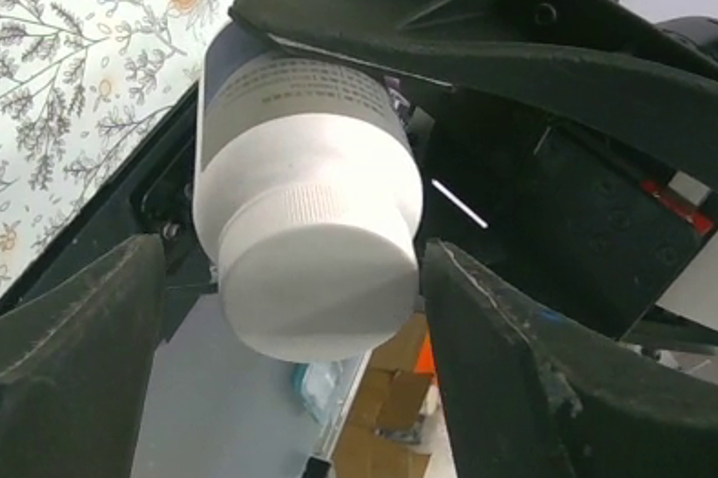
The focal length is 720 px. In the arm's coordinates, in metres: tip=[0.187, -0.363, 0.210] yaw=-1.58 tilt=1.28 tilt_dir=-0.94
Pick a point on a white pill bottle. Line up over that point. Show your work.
White pill bottle: pixel (307, 199)
Where the gripper would land: left of the picture
Error right in the picture ≈ -0.013 m (as if seen from straight overhead; perspective puts the point's pixel right of the landing spot)
Error up in the picture ≈ 0.017 m
Picture right, in the arm's axes = (cos(yaw), sin(yaw)) = (cos(-1.58), sin(-1.58)) = (-0.009, -1.000)
Picture up, in the arm's axes = (-sin(yaw), cos(yaw)) = (1.000, -0.009)
Move = error right · picture right + error up · picture up = -0.013 · (-0.009, -1.000) + 0.017 · (1.000, -0.009) = (0.017, 0.013) m
Target = tip + move = (0.187, -0.363) + (0.017, 0.013) = (0.204, -0.350) m
Length of the move = √(0.017² + 0.013²) = 0.021 m
Lined up before the move (within 0.02 m)? 0.021 ≥ 0.02, so no
